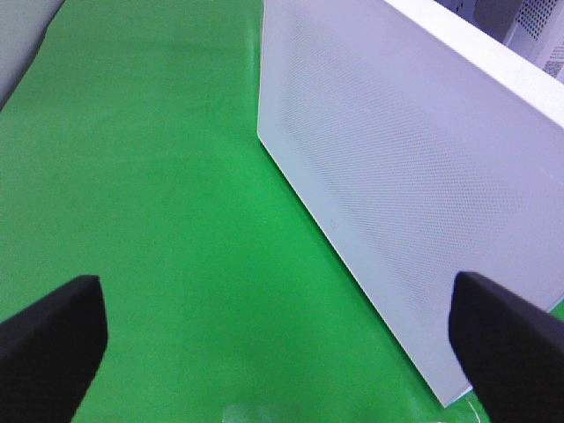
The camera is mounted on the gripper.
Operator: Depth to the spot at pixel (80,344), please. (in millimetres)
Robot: 106mm
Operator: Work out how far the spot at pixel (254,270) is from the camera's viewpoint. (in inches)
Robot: 15.5in
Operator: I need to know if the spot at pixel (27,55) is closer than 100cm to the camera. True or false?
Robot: true
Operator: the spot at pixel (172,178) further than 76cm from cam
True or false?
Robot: false
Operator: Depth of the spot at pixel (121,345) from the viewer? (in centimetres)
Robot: 33.9cm
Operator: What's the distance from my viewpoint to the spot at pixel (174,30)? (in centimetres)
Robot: 68.2cm
